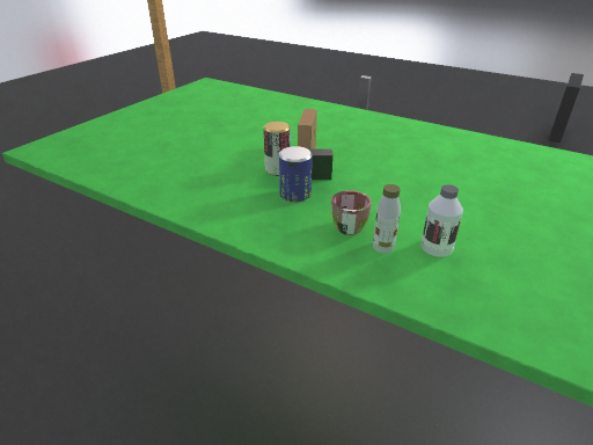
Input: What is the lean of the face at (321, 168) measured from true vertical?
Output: 0 deg
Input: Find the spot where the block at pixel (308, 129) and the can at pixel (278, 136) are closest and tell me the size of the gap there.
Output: 3.6 cm
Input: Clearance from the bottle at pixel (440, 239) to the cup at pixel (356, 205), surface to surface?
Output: 10.9 cm
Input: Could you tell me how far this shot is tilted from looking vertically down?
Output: 56 deg
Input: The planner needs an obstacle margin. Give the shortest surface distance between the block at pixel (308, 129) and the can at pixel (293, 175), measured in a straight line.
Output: 13.3 cm
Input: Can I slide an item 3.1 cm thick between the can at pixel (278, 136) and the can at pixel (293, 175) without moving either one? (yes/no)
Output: Yes
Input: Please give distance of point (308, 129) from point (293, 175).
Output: 20.9 cm
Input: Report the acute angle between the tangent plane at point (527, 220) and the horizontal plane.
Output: 0 deg
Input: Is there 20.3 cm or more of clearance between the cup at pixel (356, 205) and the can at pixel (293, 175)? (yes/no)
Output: No
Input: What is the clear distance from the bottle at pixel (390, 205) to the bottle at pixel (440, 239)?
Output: 5.3 cm
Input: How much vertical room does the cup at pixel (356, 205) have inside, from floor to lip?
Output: 6.5 cm
